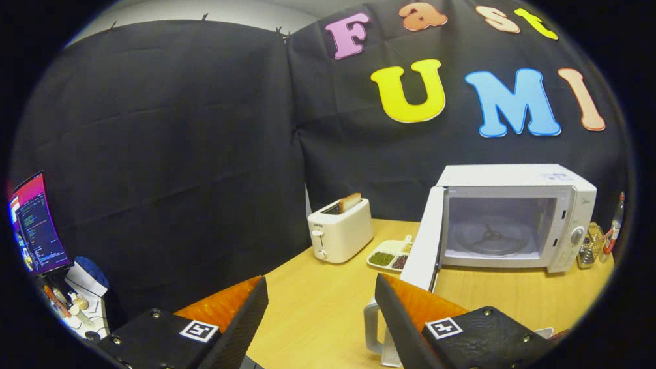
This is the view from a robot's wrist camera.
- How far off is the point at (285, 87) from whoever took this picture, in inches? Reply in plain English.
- In this image, the depth of the point at (285, 87) is roughly 39.4 in.
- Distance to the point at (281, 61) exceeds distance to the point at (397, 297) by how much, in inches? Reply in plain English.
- The depth gap between the point at (397, 297) and the farther point at (281, 61) is 34.2 in.
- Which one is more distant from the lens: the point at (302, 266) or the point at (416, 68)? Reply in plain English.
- Ranking the point at (302, 266) and the point at (416, 68) by depth, the farther comes out as the point at (416, 68).
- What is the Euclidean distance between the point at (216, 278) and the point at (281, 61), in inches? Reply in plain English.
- Straight-line distance, the point at (216, 278) to the point at (281, 61): 50.0 in.
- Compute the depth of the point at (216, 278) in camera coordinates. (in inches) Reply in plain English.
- Relative to the camera, the point at (216, 278) sits at a depth of 28.6 in.
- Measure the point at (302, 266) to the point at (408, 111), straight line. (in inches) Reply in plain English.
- Measured point to point, the point at (302, 266) and the point at (408, 111) are 31.0 in apart.
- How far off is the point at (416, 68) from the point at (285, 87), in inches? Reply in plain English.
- The direct distance between the point at (285, 87) and the point at (416, 68) works out to 25.7 in.
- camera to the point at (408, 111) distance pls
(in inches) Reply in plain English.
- The scene depth at the point at (408, 111) is 31.5 in.
